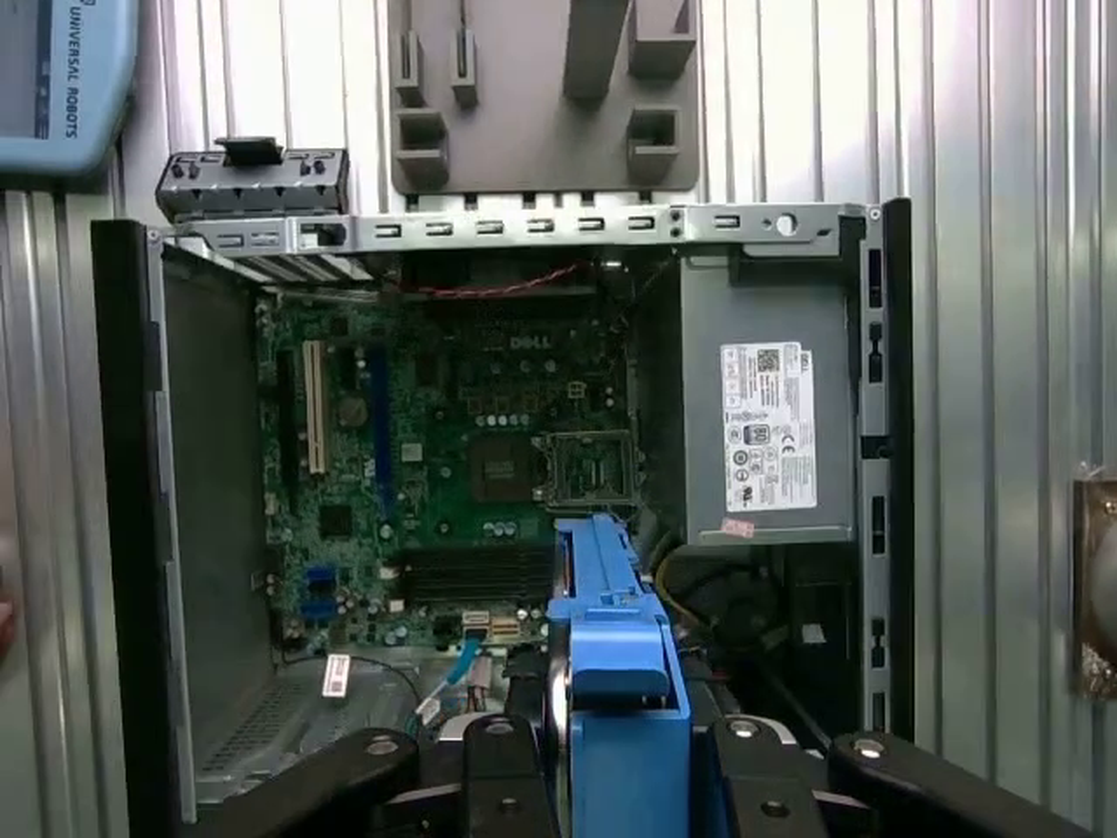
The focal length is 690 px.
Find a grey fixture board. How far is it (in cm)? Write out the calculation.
Pixel: (513, 100)
Opposite edges: (391, 96), (697, 96)
Size in pixels = 697 - 391 = 306 px
Physical size ≈ 20.3 cm
Distance from the camera = focal length × physical size / size in pixels = 690 × 20.3 / 306 = 45.8 cm
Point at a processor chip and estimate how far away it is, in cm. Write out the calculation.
Pixel: (501, 458)
Opposite edges: (500, 435), (500, 501)
Size in pixels = 501 - 435 = 66 px
Physical size ≈ 4.3 cm
Distance from the camera = focal length × physical size / size in pixels = 690 × 4.3 / 66 = 45.0 cm
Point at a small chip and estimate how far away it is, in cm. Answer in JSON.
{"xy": [335, 515], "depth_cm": 45.1}
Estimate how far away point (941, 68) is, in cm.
47.1
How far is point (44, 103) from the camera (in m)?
0.425
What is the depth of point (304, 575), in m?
0.453
